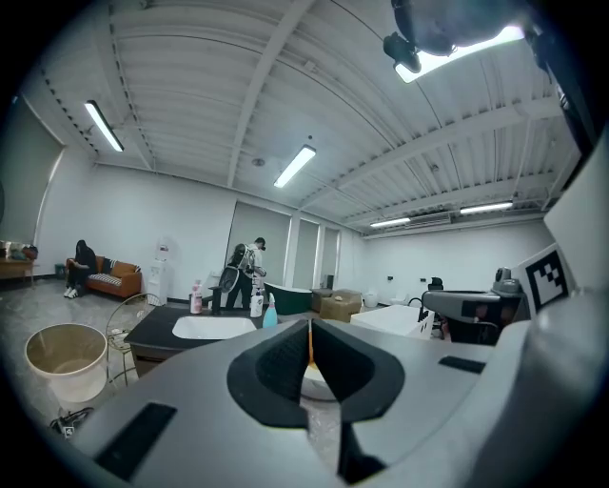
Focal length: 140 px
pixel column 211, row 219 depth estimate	114.0 in
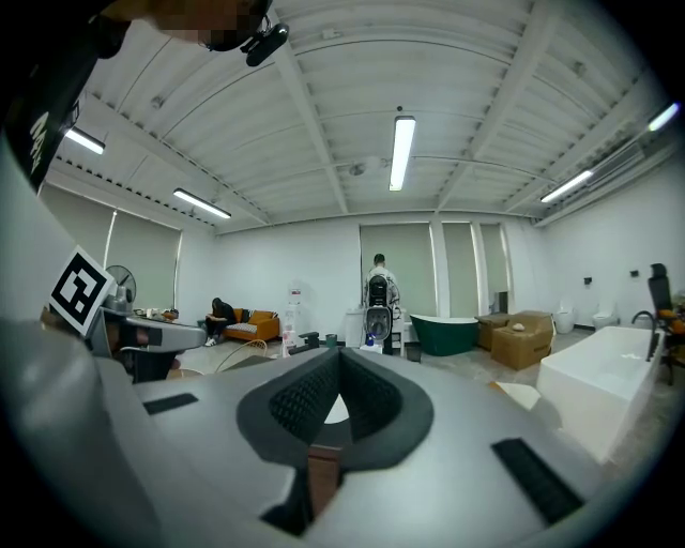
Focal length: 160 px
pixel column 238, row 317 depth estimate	130.4 in
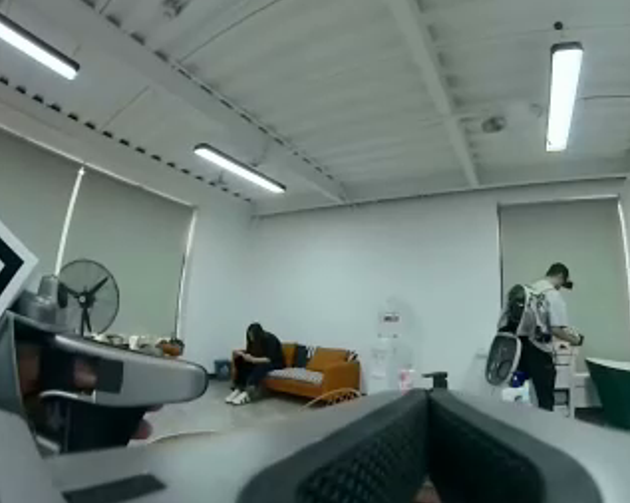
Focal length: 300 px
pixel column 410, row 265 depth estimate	144.5 in
